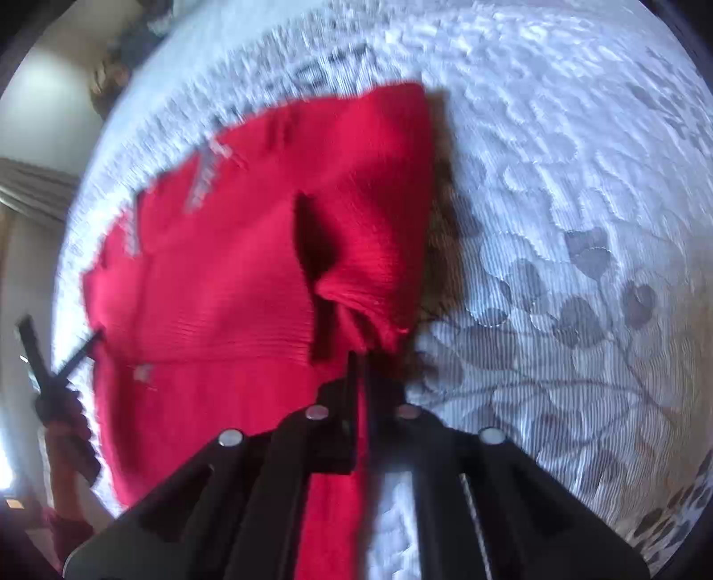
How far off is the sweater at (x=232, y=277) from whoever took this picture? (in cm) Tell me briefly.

Roughly 14.3 centimeters from the viewpoint.

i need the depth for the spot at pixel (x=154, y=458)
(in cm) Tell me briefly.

16.6 centimeters, roughly.

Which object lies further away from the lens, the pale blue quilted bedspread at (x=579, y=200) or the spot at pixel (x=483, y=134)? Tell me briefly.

The spot at pixel (x=483, y=134), I'd say.

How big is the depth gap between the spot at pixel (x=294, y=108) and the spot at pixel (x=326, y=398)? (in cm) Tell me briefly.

Roughly 8.2 centimeters.

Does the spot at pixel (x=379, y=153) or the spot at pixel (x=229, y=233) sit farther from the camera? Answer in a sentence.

I think the spot at pixel (x=229, y=233).

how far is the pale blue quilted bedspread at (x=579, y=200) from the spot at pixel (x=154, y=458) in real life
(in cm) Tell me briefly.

Looks like 36.4 centimeters.

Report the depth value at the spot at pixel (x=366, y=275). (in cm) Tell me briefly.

About 11.0 centimeters.

